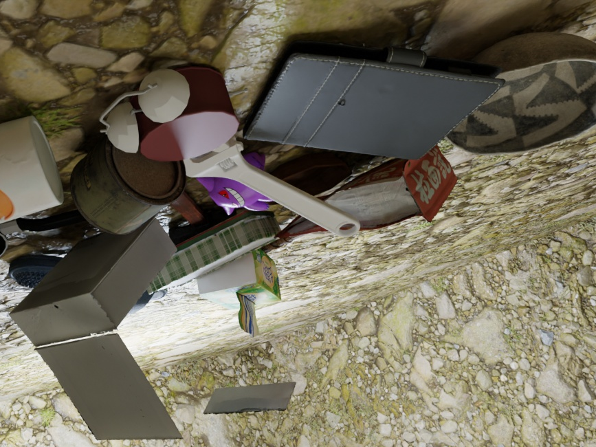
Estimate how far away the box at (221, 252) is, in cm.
94.5
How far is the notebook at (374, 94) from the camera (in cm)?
62.4
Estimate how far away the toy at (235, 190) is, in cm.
77.1
